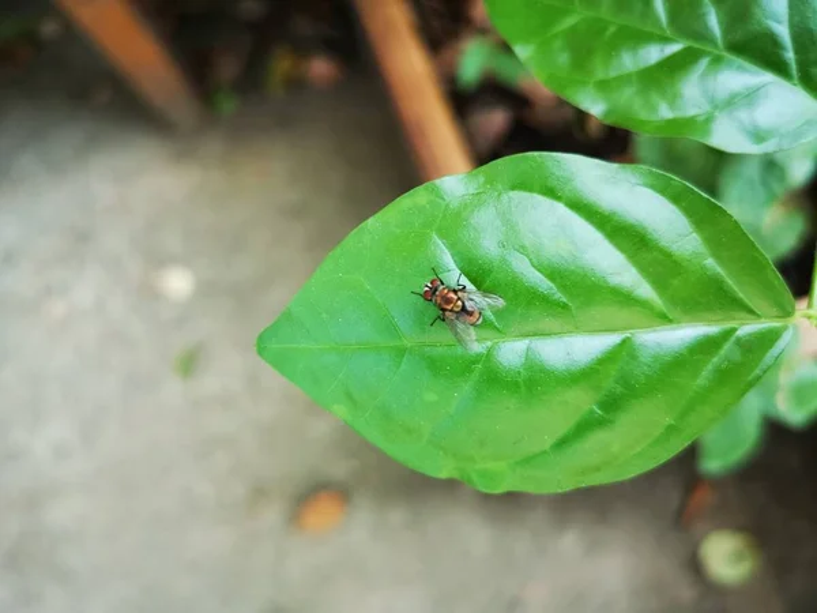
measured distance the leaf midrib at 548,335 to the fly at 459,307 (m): 0.011
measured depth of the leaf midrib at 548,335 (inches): 5.2
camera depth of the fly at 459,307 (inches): 5.1
